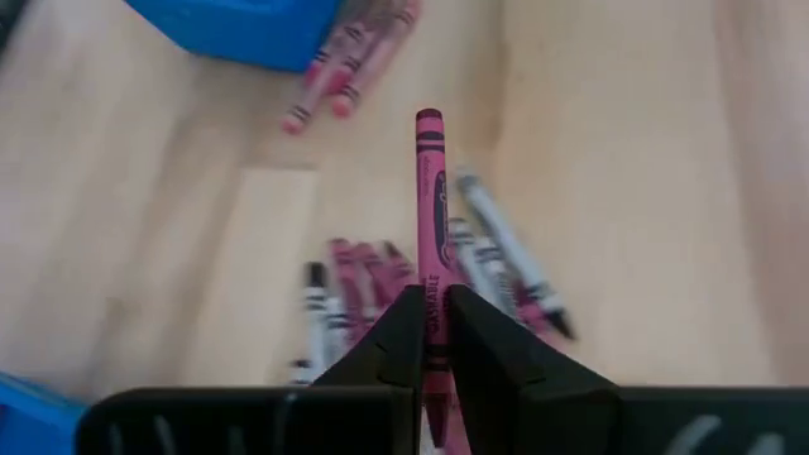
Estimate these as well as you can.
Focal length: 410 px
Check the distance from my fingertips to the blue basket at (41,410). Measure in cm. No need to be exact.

18

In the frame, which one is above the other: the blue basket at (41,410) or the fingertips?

the fingertips

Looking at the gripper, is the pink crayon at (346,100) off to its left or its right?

left

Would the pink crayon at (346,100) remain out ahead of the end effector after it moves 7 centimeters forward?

yes

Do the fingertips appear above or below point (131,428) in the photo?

above

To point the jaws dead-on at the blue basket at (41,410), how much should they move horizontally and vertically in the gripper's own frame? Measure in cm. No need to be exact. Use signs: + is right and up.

(-16, -8)

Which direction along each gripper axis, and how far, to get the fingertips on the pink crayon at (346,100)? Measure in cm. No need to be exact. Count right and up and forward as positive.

(-4, 4, 14)

